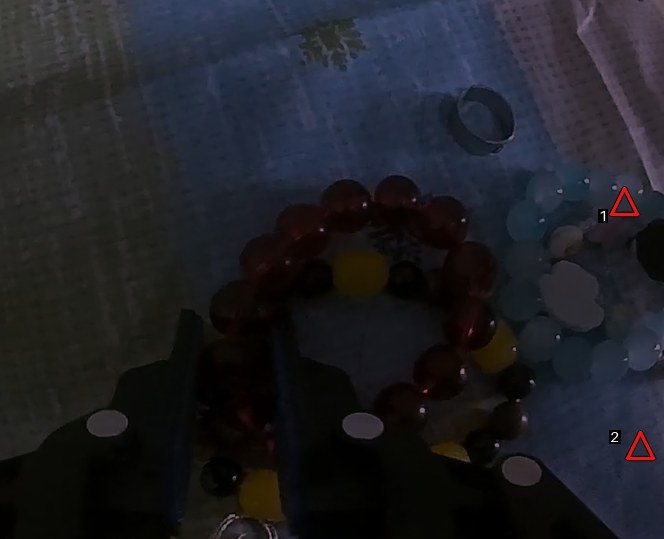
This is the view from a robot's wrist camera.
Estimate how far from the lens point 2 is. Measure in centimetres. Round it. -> 13 centimetres
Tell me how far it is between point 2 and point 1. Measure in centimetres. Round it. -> 7 centimetres
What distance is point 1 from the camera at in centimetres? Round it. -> 14 centimetres
